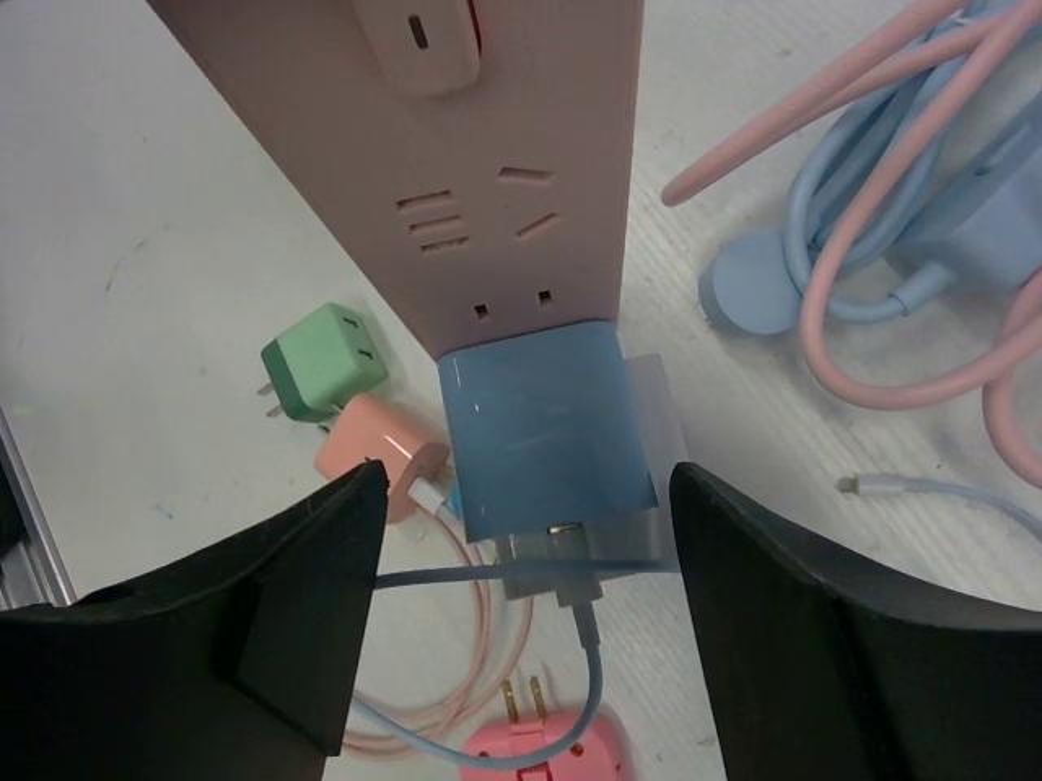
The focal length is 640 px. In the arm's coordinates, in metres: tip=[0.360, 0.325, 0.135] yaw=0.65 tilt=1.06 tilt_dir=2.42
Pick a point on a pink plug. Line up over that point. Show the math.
Pink plug: pixel (595, 757)
Spot straight below the gripper: (528, 477)
Error right in the picture ≈ -0.014 m (as if seen from straight overhead; perspective puts the point's pixel right of the landing spot)
Error up in the picture ≈ -0.103 m
Picture right, in the arm's axes = (cos(yaw), sin(yaw)) = (cos(0.65), sin(0.65)) = (0.796, 0.605)
Picture up, in the arm's axes = (-sin(yaw), cos(yaw)) = (-0.605, 0.796)
Move = error right · picture right + error up · picture up = -0.014 · (0.796, 0.605) + (-0.103) · (-0.605, 0.796) = (0.051, -0.090) m
New position = tip + move = (0.360, 0.325) + (0.051, -0.090) = (0.411, 0.235) m
Distance to move = √(0.051² + (-0.090)²) = 0.103 m
Lined up before the move (within 0.02 m)? 0.103 ≥ 0.02, so no
